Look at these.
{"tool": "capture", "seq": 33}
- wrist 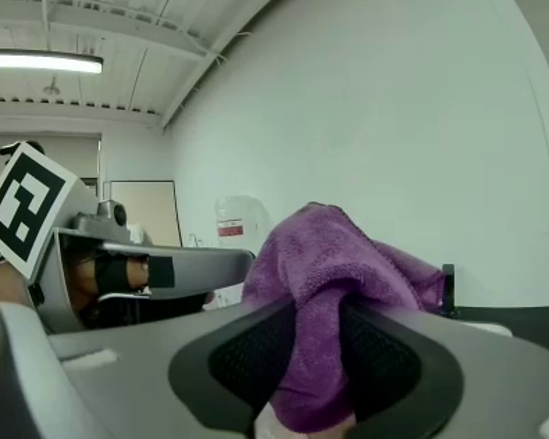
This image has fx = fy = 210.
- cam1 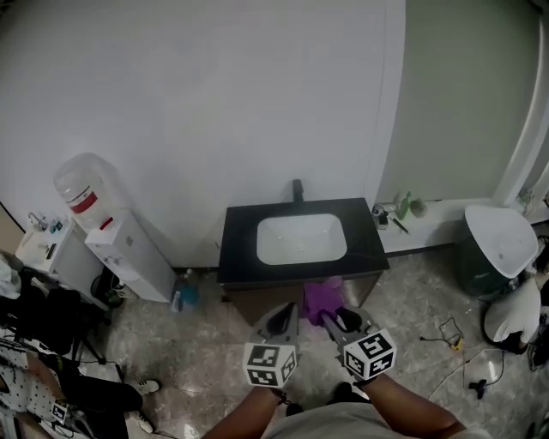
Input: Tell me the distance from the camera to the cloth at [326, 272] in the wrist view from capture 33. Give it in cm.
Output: 9.8
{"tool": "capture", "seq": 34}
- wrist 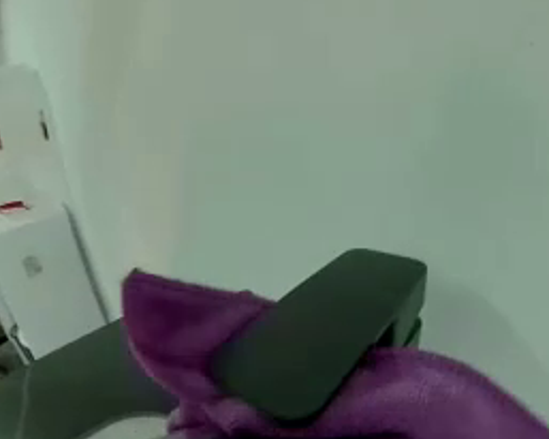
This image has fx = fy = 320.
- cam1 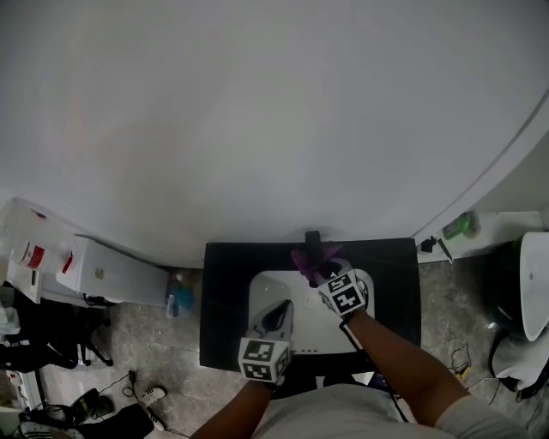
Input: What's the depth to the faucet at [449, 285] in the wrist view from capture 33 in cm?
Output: 55.8
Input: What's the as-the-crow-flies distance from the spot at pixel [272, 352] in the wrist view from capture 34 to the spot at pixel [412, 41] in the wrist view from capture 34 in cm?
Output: 14.9
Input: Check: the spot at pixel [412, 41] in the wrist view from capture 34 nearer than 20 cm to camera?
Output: yes
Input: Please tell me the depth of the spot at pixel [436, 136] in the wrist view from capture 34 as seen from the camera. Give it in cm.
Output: 14.2
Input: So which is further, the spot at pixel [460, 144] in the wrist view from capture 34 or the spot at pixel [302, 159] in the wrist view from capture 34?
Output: spot at pixel [302, 159] in the wrist view from capture 34
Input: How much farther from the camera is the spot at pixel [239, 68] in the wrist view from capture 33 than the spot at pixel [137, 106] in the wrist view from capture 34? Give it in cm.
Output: 123.4
